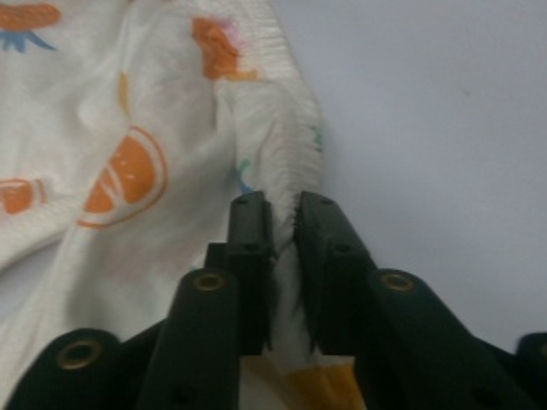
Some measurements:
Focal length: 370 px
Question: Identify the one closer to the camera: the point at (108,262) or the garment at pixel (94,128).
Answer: The nearer one is the point at (108,262).

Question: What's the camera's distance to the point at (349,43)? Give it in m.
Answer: It's roughly 0.161 m from the lens.

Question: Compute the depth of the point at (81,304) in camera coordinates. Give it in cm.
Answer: Roughly 8.7 cm.

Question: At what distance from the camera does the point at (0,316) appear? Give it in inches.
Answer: That's 3.4 in.

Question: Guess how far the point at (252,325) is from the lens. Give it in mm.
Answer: Estimated at 76 mm.

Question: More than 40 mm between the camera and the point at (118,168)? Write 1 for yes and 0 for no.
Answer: 1

